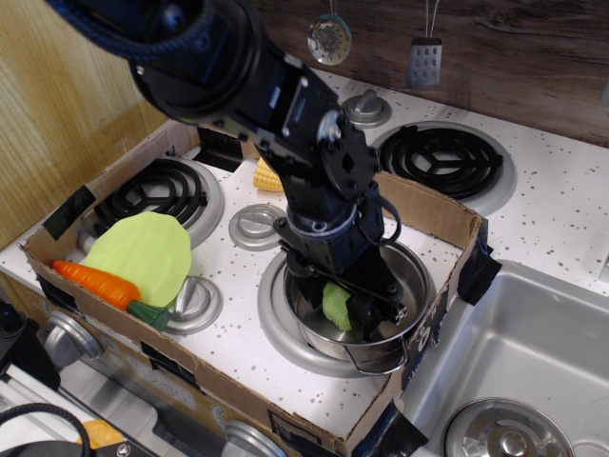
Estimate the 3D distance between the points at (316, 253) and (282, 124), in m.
0.120
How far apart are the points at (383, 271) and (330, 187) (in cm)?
7.6
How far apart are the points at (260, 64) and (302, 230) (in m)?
0.114
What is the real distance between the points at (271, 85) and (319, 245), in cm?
12.0
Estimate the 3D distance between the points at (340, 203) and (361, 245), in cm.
4.7
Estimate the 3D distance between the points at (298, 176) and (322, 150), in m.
0.035
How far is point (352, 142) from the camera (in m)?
0.282
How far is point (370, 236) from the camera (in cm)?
35.2
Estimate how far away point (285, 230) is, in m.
0.378
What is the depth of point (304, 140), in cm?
25.7
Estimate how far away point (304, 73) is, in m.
0.242
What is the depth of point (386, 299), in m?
0.331
